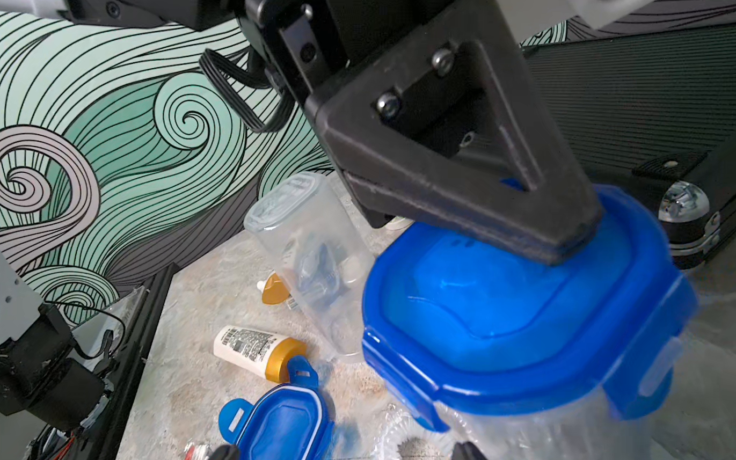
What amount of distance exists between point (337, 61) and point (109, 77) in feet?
1.960

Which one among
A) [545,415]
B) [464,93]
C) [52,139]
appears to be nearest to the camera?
[545,415]

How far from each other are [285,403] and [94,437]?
24.9 cm

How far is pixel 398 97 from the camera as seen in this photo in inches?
4.63

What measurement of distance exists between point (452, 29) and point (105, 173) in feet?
2.210

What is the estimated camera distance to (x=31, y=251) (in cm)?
60.6

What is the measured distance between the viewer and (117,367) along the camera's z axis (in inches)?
17.81

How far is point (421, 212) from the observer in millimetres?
115

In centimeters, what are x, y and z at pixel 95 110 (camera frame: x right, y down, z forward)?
(-43.8, -17.7, 55.4)

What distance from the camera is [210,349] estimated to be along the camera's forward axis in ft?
1.337

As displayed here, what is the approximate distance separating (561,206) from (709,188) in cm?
18.6

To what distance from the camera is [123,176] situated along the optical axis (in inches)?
23.73

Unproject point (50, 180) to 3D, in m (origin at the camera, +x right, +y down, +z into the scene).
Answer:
(-0.539, -0.079, 0.571)

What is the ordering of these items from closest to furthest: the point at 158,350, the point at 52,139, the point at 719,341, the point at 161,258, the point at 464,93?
the point at 464,93
the point at 719,341
the point at 158,350
the point at 52,139
the point at 161,258

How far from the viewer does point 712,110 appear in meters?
0.264

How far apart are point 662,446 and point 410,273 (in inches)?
6.61

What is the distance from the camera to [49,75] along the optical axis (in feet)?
1.708

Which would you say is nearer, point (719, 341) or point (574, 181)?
point (574, 181)

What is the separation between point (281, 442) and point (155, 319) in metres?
0.376

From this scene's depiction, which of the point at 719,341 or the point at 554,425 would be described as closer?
the point at 554,425

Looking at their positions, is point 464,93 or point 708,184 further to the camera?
point 708,184

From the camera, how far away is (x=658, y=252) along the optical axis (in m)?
0.098

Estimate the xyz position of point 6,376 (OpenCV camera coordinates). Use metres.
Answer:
(-0.369, 0.139, 0.327)
